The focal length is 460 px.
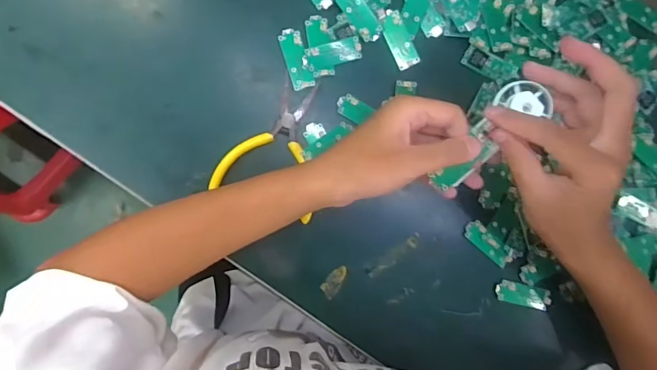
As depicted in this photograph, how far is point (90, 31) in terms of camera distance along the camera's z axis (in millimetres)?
382

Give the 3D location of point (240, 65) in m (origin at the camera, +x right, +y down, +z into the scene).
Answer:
(-0.076, -0.103, 0.394)

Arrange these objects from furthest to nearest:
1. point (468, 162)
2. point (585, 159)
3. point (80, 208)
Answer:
point (80, 208), point (468, 162), point (585, 159)

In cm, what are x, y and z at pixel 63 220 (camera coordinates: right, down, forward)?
(-62.7, 8.4, 108.3)

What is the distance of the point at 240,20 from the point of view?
393mm

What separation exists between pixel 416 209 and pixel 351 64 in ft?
0.460

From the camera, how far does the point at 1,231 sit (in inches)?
40.87

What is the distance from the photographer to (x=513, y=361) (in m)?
0.422

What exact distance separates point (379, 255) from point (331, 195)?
10.9 cm

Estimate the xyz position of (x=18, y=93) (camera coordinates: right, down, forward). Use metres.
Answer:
(-0.251, -0.074, 0.371)

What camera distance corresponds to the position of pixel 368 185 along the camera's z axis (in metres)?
0.315

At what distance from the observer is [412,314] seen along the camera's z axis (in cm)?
41.7

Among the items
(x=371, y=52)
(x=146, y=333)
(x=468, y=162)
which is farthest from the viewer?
(x=371, y=52)

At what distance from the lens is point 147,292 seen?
357 millimetres

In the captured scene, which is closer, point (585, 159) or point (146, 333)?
point (585, 159)

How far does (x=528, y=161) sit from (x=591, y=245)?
8.5cm

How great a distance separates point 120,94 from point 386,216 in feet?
0.826

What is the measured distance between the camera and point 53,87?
0.377 m

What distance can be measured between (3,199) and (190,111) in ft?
2.370

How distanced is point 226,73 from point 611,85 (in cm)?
28.8

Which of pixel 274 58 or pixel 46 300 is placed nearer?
pixel 46 300

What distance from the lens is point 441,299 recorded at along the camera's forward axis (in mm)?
417

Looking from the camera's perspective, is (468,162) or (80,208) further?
(80,208)
